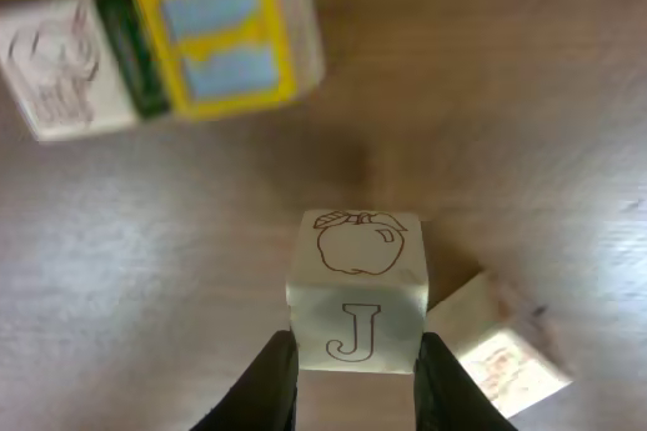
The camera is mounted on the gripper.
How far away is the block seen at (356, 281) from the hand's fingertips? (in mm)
23 mm
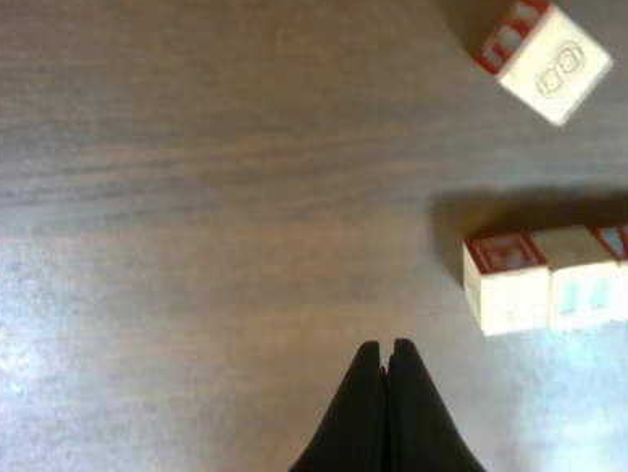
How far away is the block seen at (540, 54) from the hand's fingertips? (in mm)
121 mm
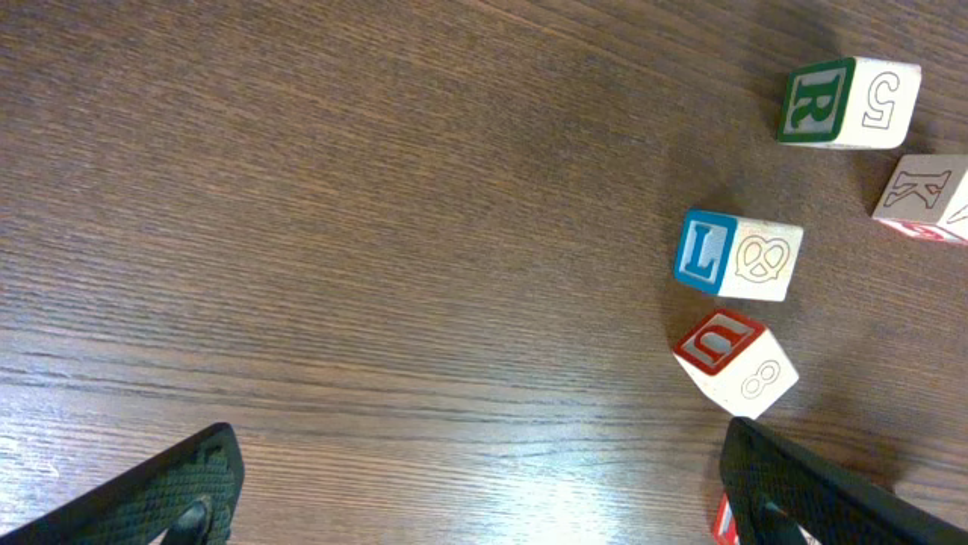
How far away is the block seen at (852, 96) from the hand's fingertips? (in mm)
184 mm
